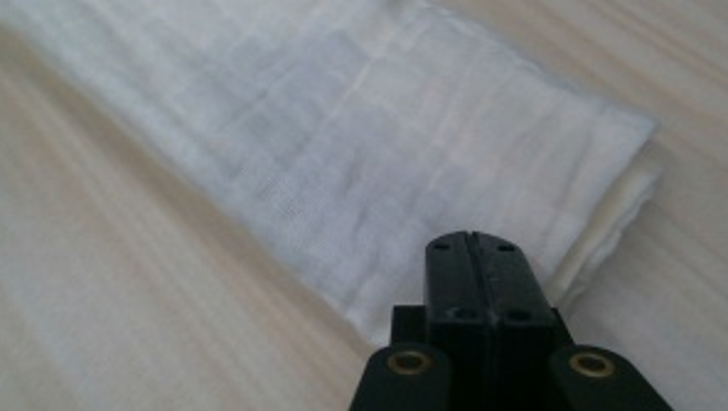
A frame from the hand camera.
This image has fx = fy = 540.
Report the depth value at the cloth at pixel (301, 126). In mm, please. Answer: about 128 millimetres
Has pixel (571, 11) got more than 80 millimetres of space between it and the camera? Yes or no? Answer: yes
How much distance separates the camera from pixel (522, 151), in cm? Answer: about 11.1 centimetres
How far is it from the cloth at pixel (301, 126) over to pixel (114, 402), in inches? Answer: about 2.9 inches
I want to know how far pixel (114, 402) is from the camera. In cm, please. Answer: about 11.9 centimetres
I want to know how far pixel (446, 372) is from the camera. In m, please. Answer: about 0.065 metres
